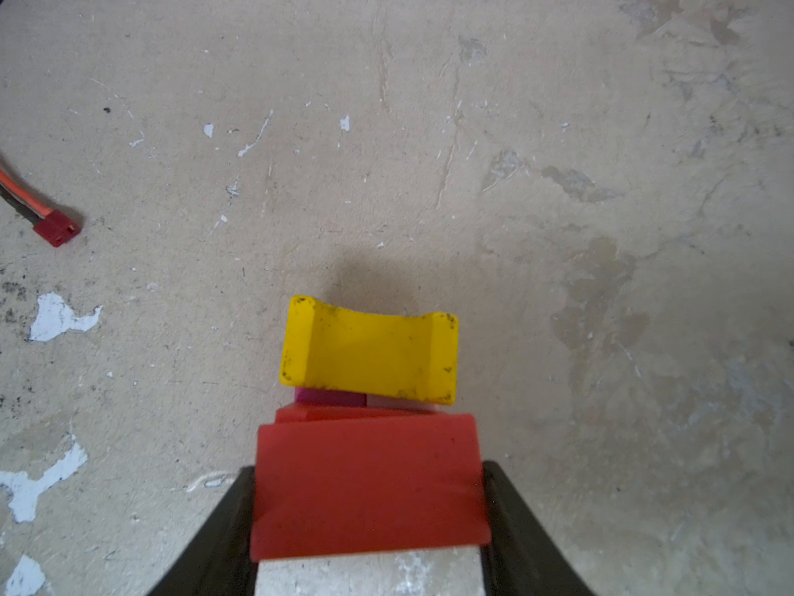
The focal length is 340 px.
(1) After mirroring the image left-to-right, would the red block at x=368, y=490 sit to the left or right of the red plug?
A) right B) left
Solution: B
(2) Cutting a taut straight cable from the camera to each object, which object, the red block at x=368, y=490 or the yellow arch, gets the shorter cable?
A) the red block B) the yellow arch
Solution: A
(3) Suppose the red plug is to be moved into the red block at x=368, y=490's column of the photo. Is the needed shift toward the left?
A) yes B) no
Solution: B
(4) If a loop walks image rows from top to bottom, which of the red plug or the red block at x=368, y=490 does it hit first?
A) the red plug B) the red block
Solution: A
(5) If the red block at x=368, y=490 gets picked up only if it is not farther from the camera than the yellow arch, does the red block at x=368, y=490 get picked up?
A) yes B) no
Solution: A
